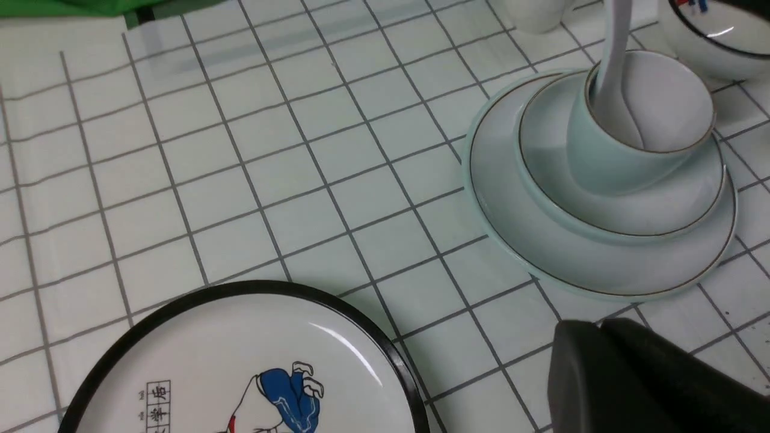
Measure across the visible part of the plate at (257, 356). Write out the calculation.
True size: about 15.9 cm
Edges: (102, 357), (400, 357)
Size in the image = 400 - 102 = 298 px
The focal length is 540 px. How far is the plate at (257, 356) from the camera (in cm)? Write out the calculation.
Distance = focal length * true size / size in the image = 540 * 15.9 / 298 = 28.8 cm
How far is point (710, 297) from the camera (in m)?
0.34
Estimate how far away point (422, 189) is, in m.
0.38
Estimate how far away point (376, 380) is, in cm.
30.2
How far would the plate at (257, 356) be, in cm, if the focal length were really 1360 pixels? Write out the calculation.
Distance = focal length * true size / size in the image = 1360 * 15.9 / 298 = 72.6 cm
